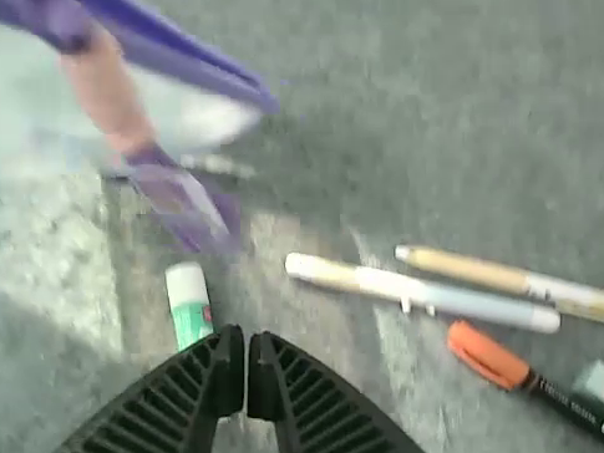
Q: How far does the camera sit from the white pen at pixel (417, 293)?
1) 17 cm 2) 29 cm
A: 2) 29 cm
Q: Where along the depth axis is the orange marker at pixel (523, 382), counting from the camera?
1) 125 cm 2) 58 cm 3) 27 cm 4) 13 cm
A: 3) 27 cm
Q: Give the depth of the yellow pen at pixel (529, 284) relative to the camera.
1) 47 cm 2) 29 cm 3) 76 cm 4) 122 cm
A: 2) 29 cm
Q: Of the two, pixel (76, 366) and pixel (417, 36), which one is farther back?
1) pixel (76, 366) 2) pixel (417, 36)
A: 2) pixel (417, 36)
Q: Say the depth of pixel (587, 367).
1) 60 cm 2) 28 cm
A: 2) 28 cm
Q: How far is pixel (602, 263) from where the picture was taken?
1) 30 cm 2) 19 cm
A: 1) 30 cm
